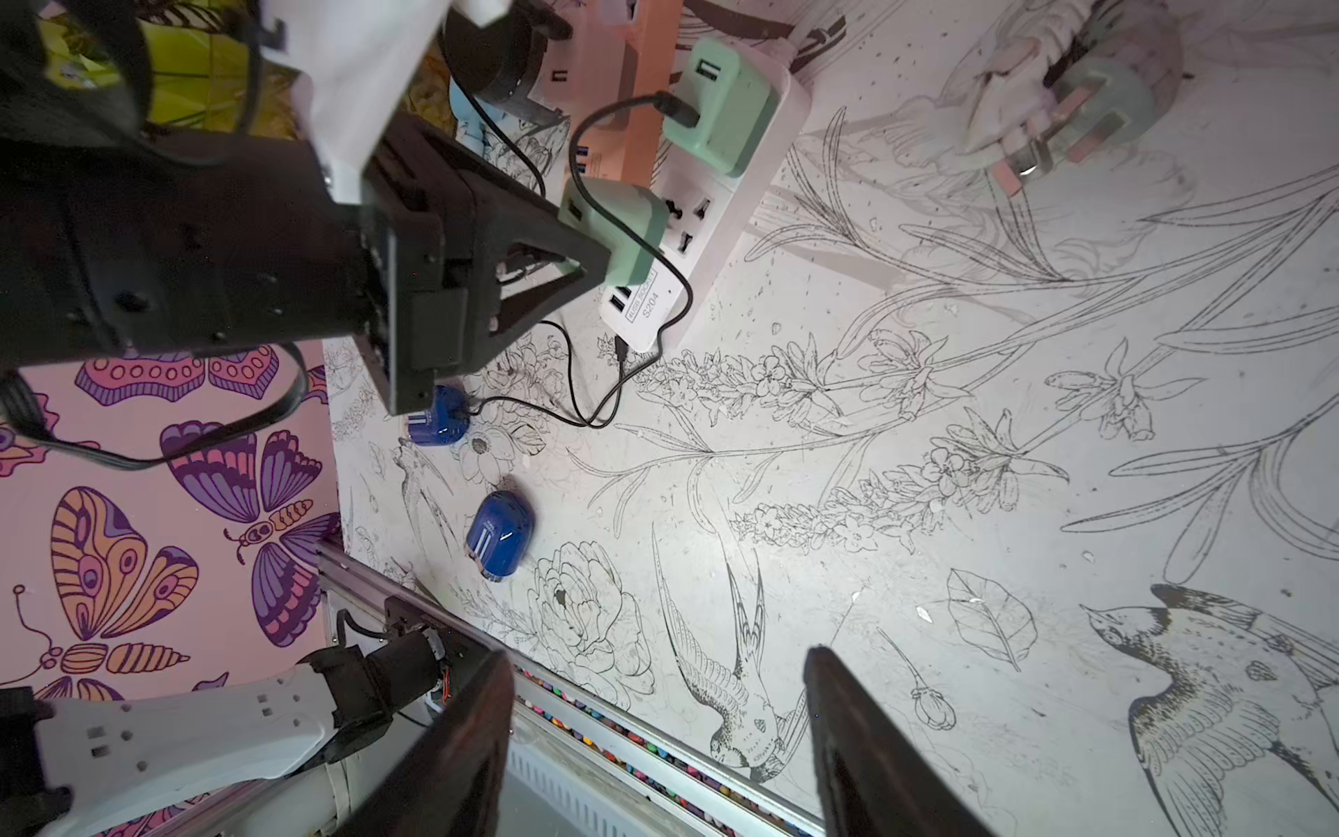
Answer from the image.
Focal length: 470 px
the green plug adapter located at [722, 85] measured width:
0.048 m
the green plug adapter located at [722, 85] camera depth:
0.196 m
